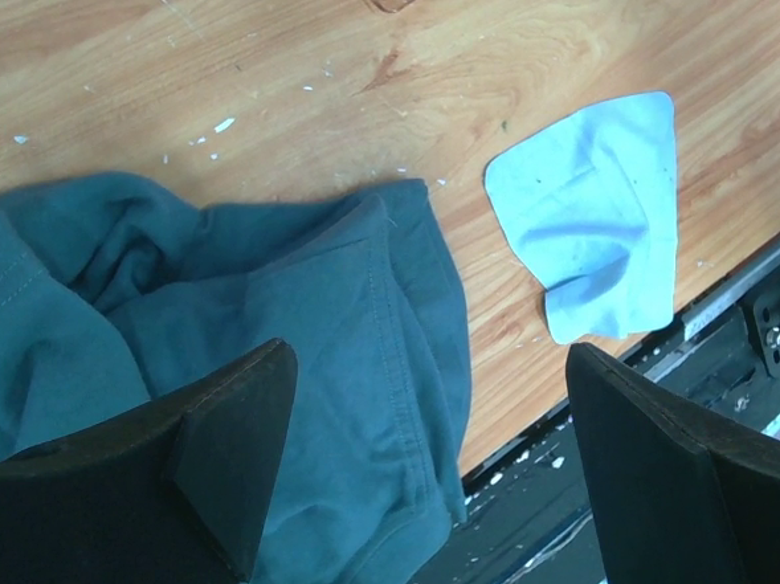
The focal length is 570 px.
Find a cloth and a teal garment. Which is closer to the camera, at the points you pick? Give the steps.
Cloth: at (582, 186), depth ≈ 30.0 cm
Teal garment: at (121, 286), depth ≈ 20.4 cm
Comparison: 20.4 < 30.0
Closer to the camera: teal garment
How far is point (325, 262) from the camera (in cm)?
21.3
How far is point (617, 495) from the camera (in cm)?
10.8
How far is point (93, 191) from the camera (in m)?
0.197
